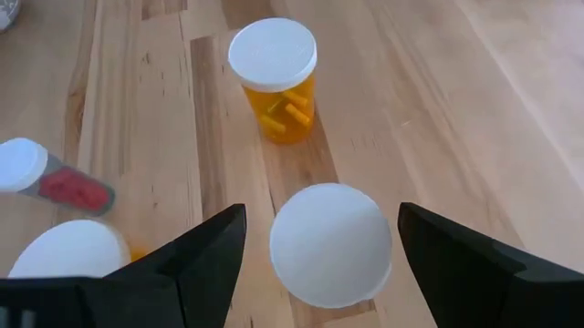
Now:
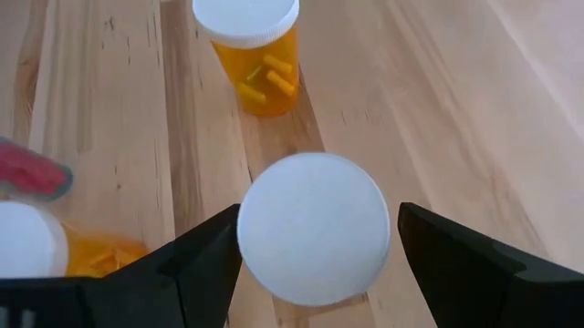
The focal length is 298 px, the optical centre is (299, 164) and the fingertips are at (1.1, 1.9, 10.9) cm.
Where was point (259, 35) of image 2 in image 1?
[284, 83]
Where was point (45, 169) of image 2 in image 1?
[95, 189]
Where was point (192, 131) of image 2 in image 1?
[219, 157]
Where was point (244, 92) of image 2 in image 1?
[266, 123]
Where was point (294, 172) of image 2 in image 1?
[312, 200]
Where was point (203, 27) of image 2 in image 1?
[236, 74]
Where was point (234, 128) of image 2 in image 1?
[256, 154]
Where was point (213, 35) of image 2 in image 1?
[245, 81]
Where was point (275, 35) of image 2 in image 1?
[297, 81]
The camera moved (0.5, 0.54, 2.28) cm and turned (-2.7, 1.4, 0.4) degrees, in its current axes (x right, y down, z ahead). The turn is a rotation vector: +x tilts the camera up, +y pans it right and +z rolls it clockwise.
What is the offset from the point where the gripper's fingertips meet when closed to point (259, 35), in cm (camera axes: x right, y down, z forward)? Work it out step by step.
Match in image 1: (284, 83)
Lens distortion: small
With the camera's turn undone = (284, 83) rotated by (2.7, -1.4, -0.4) degrees = (276, 68)
Parallax in y = 68 - 35 = 33 px
Pixels from centre = 68 - 164 = -96 px
Depth = (focal length × move down - pixels from centre × move ahead) / parallax = (298 × 0.54 - (-96) × 2.28) / 33 = (160.92 - (-218.88)) / 33 = 379.8 / 33 = 11.5 cm
Right of the camera = (x - centre x) × depth / focal length = (259 - 299) × 11.5 / 298 = -1.5 cm
Down from the camera = (y - centre y) × depth / focal length = (35 - 164) × 11.5 / 298 = -5.0 cm
From the fingertips = (right, down, depth) - fingertips = (-1.5, -5.0, 11.5) - (1.1, 1.9, 10.9) = (-2.6, -6.9, 0.6) cm
Between the fingers? no
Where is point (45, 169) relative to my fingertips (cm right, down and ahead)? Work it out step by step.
Match in image 1: (95, 189)
Lens distortion: small
With the camera's turn undone = (95, 189) rotated by (2.7, -1.4, -0.4) degrees = (85, 177)
Parallax in x = 85 - 45 = 40 px
Pixels from centre = 85 - 299 = -214 px
Depth = (focal length × move right - pixels from centre × move ahead) / parallax = (298 × 0.5 - (-214) × 2.28) / 40 = (149 - (-487.92)) / 40 = 636.92 / 40 = 15.9 cm
Right of the camera ≈ -13.8 cm
Down from the camera ≈ 0.2 cm
From the fingertips = (right, down, depth) - fingertips = (-13.8, 0.2, 15.9) - (1.1, 1.9, 10.9) = (-14.9, -1.7, 5.0) cm
Between the fingers? no
